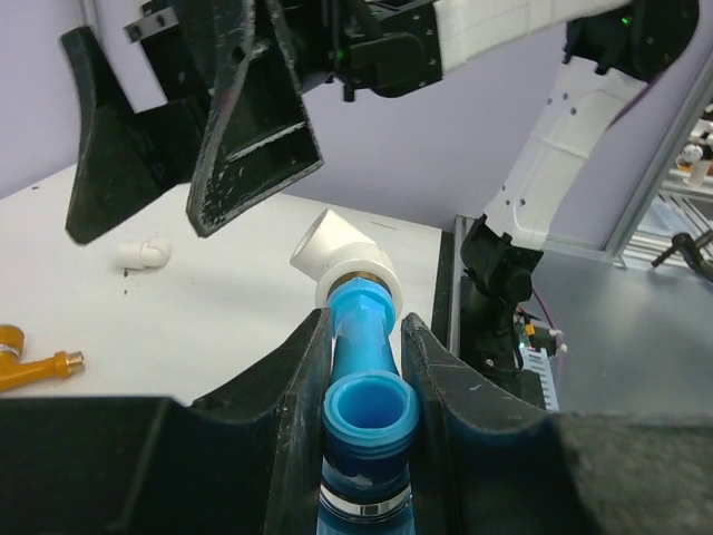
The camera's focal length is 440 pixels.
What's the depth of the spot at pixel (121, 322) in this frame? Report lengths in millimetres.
Approx. 516 mm.
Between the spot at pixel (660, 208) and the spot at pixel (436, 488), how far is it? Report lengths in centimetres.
Approx. 118.0 cm.
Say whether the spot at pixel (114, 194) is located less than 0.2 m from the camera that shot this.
No.
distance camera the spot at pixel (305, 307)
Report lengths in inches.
Approx. 23.1 in.
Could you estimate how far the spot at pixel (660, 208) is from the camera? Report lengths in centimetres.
Approx. 101.3 cm.
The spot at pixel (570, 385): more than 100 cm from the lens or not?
No.
